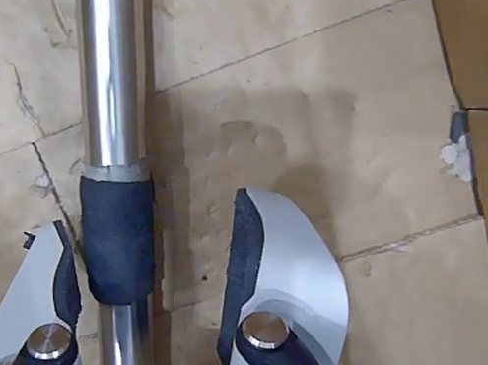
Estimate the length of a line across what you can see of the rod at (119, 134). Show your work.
Real size ≈ 1.4 cm
Endpoints: (83, 136), (144, 133)
Apparent size = √((144 - 83)² + (136 - 133)²) = 61 px
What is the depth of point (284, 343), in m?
0.09
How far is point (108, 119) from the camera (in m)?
0.11
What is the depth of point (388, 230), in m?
0.13
